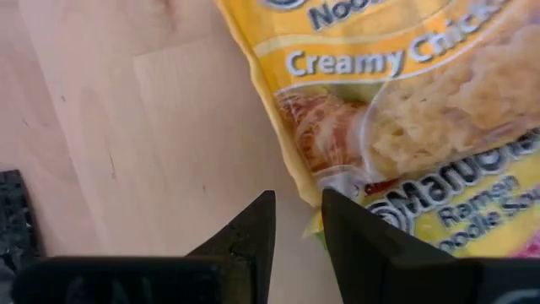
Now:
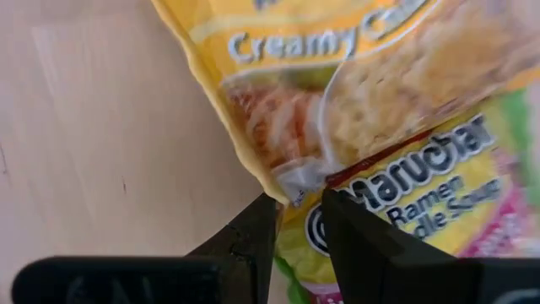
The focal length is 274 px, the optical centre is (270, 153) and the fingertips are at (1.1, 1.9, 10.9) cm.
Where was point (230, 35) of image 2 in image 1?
[289, 53]
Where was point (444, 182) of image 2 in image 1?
[496, 182]
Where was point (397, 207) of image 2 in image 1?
[449, 206]
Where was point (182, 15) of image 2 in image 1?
[249, 34]
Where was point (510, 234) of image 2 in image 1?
out of view
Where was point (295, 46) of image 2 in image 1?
[345, 64]
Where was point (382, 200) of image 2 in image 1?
[433, 200]
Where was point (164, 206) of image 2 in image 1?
[237, 206]
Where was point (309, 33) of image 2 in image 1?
[358, 53]
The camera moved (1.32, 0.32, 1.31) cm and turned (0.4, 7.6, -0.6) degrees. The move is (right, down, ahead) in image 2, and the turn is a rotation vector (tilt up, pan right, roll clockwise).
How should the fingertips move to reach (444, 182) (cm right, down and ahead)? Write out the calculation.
In image 1: (496, 182)
Lens distortion: too large to triangulate
Estimated depth ≈ 11.0 cm
Right of the camera = (x - centre x) * depth / focal length = (444 - 270) * 11.0 / 274 = 7.0 cm
Down from the camera = (y - centre y) * depth / focal length = (182 - 153) * 11.0 / 274 = 1.2 cm
From the fingertips = (right, down, depth) - fingertips = (7.0, 1.2, 11.0) - (1.1, 1.9, 10.9) = (5.9, -0.7, 0.1) cm
Would closing now pinch that exact spot? no
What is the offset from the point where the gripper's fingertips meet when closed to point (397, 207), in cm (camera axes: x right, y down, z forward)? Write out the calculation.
In image 1: (449, 206)
Lens distortion: small
With the camera's turn undone = (449, 206) rotated by (-0.4, -7.6, 0.6) degrees = (401, 206)
Disparity in x = 401 - 397 = 4 px, too small to triangulate
Estimated depth ≈ 10.7 cm
Right of the camera = (x - centre x) * depth / focal length = (397 - 270) * 10.7 / 274 = 5.0 cm
Down from the camera = (y - centre y) * depth / focal length = (207 - 153) * 10.7 / 274 = 2.1 cm
From the fingertips = (right, down, depth) - fingertips = (5.0, 2.1, 10.7) - (1.1, 1.9, 10.9) = (3.9, 0.2, -0.2) cm
Would closing now pinch that exact spot? maybe
